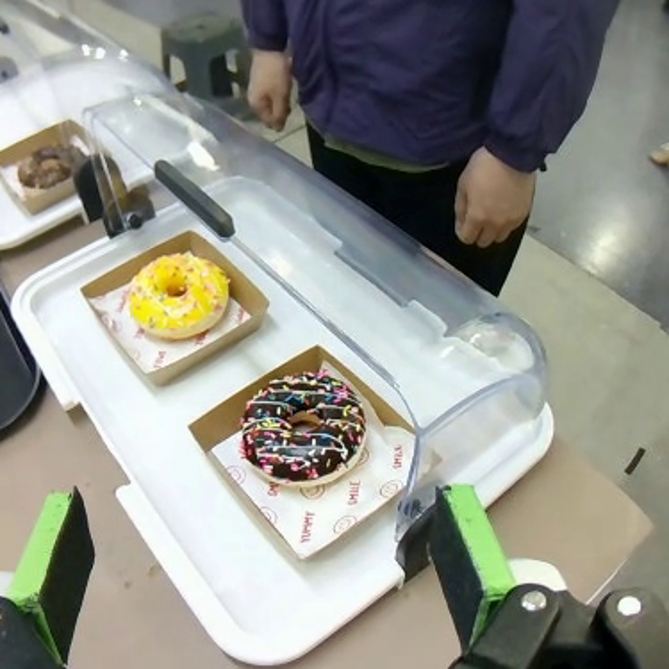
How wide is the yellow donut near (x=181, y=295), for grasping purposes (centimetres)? 9 centimetres
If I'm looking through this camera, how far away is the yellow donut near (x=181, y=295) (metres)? 0.60 metres
